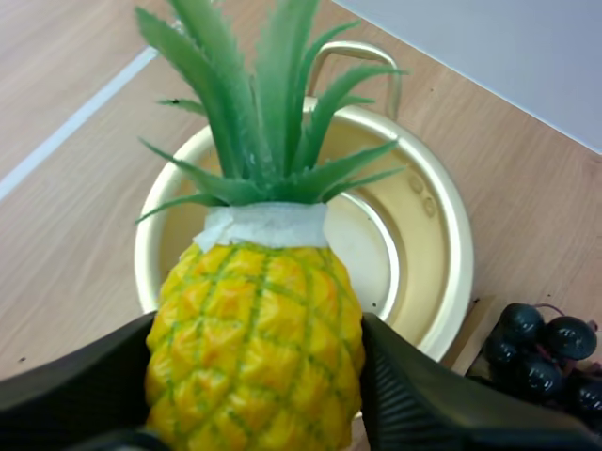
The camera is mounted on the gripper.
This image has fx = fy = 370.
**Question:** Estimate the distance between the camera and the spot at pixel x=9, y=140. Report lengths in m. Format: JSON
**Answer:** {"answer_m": 0.279}

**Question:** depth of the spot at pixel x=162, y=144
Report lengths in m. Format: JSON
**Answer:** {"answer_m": 0.276}

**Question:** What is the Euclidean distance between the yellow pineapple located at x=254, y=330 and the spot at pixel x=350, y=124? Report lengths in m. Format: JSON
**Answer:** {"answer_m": 0.143}

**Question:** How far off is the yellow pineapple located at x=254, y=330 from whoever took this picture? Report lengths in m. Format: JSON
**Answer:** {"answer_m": 0.081}

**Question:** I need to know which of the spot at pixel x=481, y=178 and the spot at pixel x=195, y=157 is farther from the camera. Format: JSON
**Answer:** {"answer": "spot at pixel x=481, y=178"}

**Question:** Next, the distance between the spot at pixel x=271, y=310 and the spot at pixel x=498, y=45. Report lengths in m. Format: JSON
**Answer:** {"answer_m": 0.321}

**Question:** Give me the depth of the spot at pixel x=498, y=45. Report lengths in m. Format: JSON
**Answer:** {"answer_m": 0.298}

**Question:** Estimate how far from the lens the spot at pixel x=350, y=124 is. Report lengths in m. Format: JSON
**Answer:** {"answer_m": 0.195}

